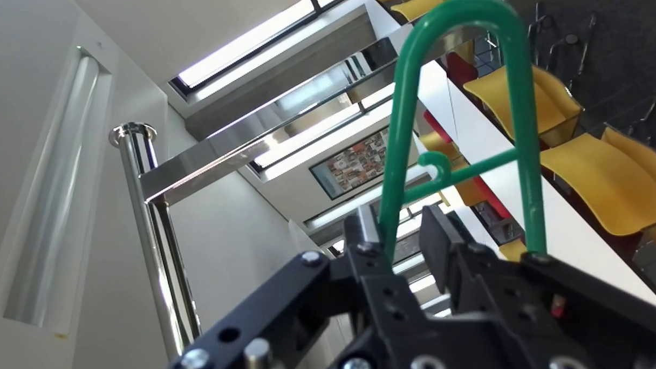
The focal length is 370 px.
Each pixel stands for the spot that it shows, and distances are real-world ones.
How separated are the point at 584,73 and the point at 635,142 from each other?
93.0 centimetres

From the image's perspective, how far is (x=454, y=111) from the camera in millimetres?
2475

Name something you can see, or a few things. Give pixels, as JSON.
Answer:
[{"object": "hanger", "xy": [405, 103]}]

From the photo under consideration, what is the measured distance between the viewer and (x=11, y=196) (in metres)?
1.185

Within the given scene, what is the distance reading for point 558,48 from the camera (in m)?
2.361

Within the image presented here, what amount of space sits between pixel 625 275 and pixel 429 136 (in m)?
2.420

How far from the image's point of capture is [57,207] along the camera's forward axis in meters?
1.321

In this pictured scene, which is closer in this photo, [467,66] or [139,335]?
[139,335]

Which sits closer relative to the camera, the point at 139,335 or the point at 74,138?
the point at 139,335

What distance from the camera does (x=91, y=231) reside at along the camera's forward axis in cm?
137.9

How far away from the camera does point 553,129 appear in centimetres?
194.4

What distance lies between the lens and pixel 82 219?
1.370 metres

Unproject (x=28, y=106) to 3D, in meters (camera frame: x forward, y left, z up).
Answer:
(1.425, 1.160, 0.303)

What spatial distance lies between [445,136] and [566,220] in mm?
1704

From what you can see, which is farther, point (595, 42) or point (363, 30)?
point (363, 30)

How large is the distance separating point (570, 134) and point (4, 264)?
2382 mm

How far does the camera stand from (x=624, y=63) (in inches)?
76.88

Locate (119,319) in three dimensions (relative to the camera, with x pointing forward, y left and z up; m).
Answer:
(1.347, 0.763, -0.493)
